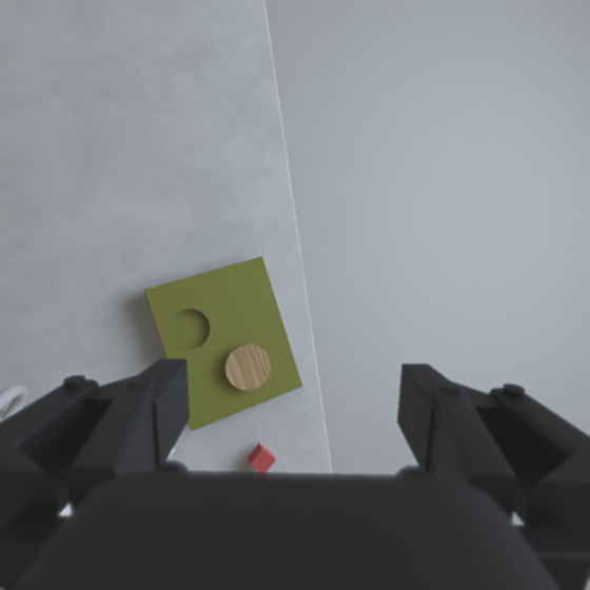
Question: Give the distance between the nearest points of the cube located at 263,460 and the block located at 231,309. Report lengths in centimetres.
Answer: 4.7 centimeters

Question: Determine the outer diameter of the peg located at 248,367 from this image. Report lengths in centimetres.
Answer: 4.6 centimeters

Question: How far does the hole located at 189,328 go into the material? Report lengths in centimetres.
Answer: 0.7 centimeters

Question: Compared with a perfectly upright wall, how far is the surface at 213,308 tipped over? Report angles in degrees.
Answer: 90 deg

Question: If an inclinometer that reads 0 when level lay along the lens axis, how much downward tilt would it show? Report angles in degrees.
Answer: 73 deg

